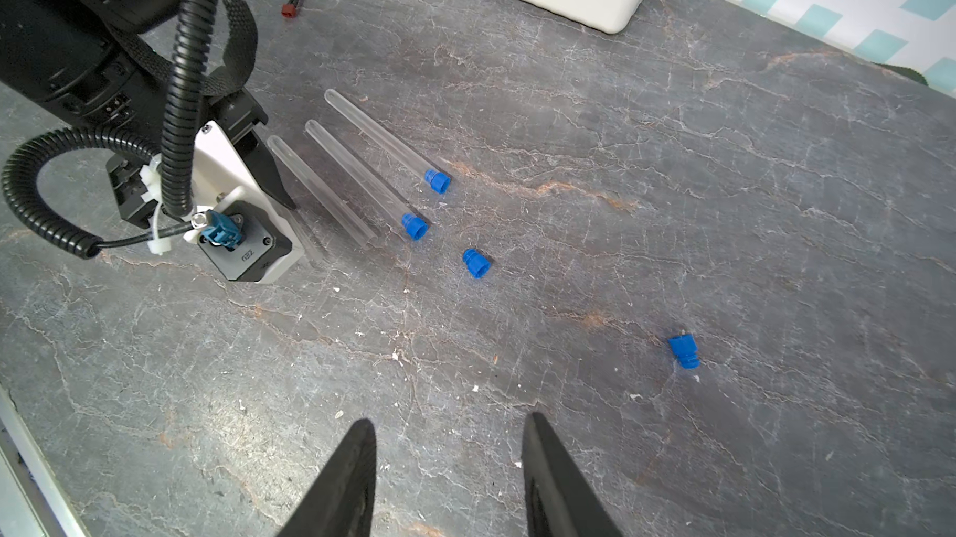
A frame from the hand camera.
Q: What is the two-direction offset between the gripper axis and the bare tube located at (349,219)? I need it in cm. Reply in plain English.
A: The gripper should go 8.6 cm left and 3.1 cm down.
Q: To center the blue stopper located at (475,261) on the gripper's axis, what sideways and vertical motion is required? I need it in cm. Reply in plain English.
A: You'd move 2.3 cm right and 4.8 cm down.
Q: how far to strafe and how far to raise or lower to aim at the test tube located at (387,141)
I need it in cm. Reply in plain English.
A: You'd go 5.8 cm left and 2.1 cm up.
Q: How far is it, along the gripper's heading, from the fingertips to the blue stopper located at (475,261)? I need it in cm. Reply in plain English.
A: I'd say 18.6 cm.
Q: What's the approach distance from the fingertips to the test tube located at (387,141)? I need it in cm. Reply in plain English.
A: 28.4 cm from the fingertips.
